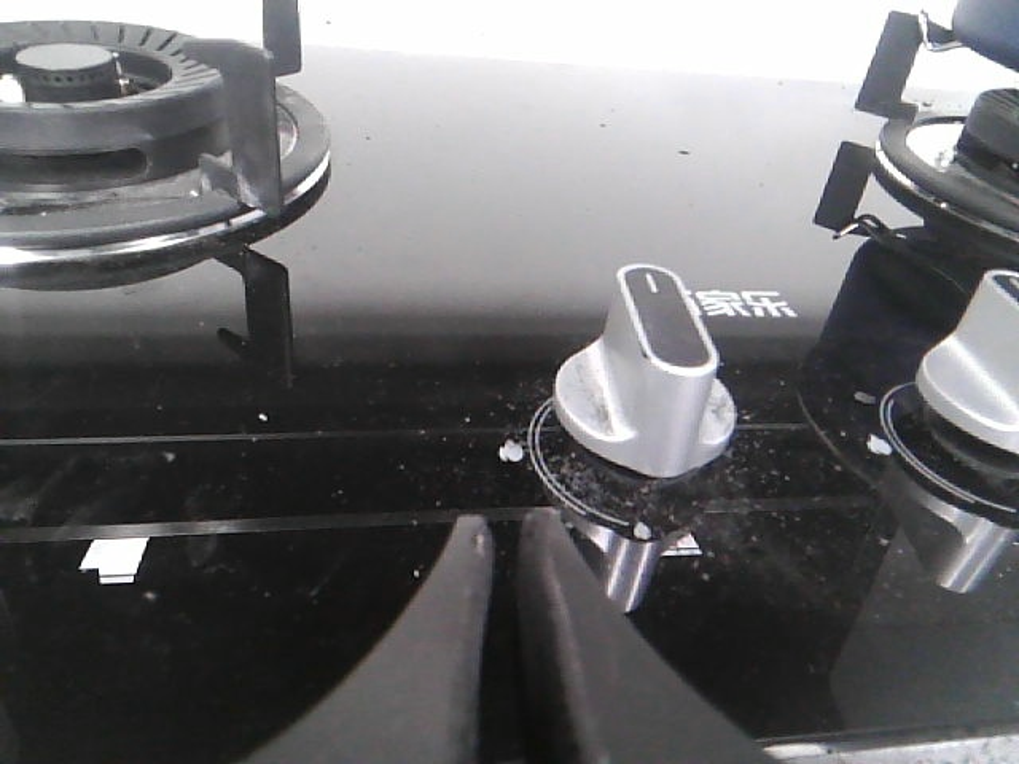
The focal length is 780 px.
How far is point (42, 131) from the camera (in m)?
0.253
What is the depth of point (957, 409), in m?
0.199
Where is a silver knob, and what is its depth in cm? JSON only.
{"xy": [642, 398], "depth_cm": 16.7}
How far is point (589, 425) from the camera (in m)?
0.177
